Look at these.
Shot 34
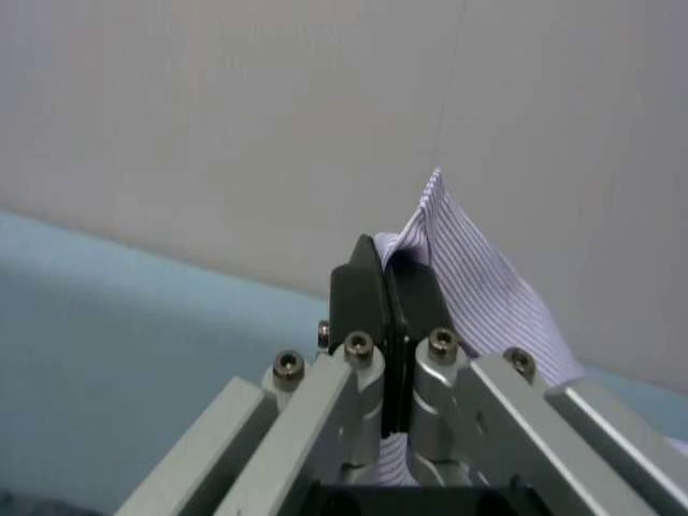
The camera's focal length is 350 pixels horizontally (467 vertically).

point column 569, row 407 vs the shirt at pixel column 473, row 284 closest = point column 569, row 407
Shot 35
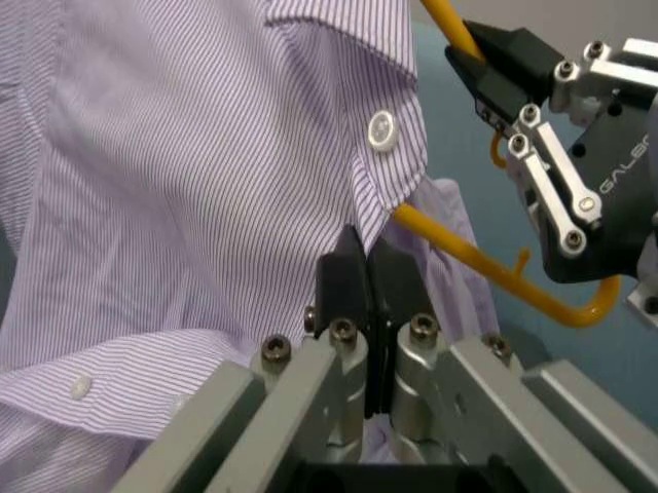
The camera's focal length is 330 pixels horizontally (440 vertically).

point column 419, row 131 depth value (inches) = 5.7
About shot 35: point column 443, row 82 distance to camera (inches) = 21.1
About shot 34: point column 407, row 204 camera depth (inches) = 23.5
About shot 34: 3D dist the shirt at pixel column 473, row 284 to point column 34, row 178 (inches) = 31.3
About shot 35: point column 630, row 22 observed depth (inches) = 22.9
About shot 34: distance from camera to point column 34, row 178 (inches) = 25.0
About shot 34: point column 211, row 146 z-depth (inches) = 23.4
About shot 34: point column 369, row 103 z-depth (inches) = 21.9
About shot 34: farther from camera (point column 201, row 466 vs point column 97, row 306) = point column 97, row 306
